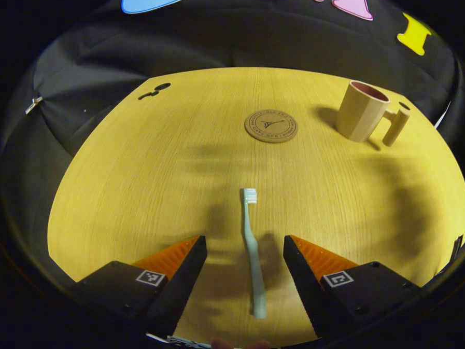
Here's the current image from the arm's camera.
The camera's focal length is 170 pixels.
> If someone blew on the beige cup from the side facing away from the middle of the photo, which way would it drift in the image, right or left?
left
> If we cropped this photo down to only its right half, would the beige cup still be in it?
yes
